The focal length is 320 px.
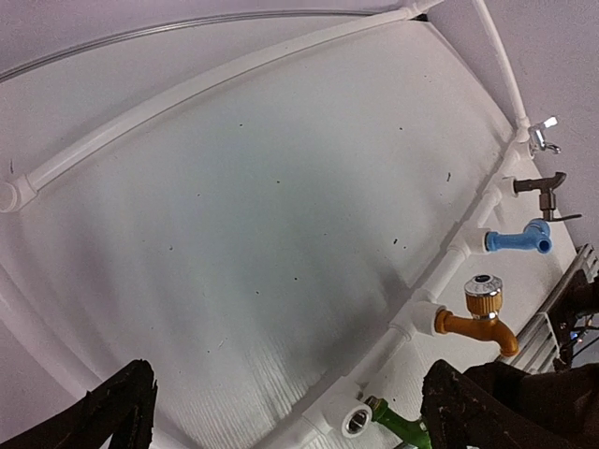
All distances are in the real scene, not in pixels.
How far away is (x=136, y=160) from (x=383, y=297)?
35.0 cm

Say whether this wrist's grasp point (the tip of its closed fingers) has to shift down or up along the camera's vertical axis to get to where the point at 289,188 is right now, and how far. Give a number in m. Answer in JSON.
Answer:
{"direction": "up", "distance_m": 0.090}

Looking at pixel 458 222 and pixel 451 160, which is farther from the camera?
pixel 451 160

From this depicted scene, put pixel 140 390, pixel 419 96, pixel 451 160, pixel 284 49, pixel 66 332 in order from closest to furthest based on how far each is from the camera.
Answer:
pixel 140 390 < pixel 66 332 < pixel 284 49 < pixel 451 160 < pixel 419 96

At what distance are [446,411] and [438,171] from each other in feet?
1.537

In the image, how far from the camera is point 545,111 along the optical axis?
1.806 feet

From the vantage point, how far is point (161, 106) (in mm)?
379

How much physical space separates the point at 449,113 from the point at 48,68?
0.728 meters

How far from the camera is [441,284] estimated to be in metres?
0.376

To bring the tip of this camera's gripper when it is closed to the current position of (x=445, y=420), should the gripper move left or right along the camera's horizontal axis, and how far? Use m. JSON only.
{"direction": "right", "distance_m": 0.048}

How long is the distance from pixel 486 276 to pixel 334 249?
18.0 cm

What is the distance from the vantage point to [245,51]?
0.471 metres

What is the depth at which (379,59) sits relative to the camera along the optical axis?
55.4cm

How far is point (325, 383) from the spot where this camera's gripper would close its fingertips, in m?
0.265

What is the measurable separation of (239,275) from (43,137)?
1.078ft

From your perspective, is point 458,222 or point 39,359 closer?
point 39,359

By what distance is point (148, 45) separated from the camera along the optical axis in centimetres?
43.1

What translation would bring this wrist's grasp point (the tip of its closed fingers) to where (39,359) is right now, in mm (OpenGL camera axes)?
(-170, -43, -60)

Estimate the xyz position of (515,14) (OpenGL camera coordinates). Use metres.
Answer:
(0.524, 0.480, -0.511)

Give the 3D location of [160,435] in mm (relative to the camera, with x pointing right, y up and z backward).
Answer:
(-135, -222, -257)

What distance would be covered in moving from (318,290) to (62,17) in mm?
575

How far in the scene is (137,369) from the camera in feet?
0.275

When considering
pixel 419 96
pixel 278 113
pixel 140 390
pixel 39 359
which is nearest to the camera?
pixel 140 390

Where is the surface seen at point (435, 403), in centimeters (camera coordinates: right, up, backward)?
(4.6, -5.9, -8.4)

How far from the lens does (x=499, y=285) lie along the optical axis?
24.9 centimetres

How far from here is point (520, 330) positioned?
41.5cm

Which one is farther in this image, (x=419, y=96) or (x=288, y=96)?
(x=419, y=96)
